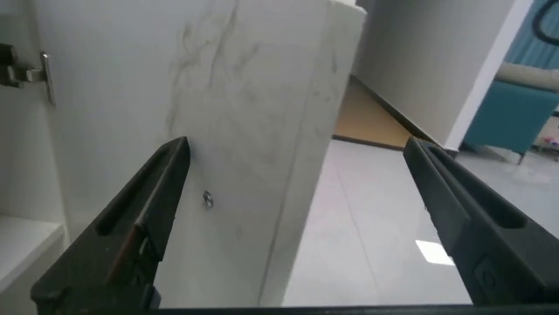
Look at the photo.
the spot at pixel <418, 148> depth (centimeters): 11
